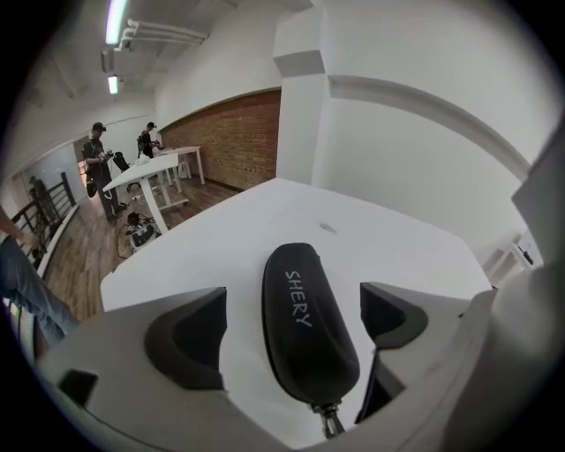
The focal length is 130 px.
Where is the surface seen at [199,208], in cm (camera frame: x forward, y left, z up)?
(154.3, 113.9, 20.6)

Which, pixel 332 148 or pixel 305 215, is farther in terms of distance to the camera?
pixel 332 148

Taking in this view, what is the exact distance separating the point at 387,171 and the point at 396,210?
37.3 cm

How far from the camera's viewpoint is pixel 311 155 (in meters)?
1.051

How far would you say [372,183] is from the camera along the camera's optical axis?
1047 millimetres

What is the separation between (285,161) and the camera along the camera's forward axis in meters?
1.183

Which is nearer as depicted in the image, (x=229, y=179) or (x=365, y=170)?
(x=365, y=170)

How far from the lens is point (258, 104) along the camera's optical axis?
1160 mm

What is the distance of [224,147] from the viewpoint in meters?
1.664

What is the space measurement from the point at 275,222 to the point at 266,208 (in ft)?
0.193

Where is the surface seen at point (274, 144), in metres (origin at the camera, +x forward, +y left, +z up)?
(1.321, 0.129, 0.876)

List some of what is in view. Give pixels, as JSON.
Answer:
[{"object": "case", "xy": [305, 318]}]

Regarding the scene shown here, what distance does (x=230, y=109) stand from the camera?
51.95 inches

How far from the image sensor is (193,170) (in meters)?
2.245

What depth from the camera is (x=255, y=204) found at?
334 millimetres

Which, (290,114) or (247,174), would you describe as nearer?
(290,114)

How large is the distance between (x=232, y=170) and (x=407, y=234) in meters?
2.051

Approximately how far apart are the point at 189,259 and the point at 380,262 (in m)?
0.324
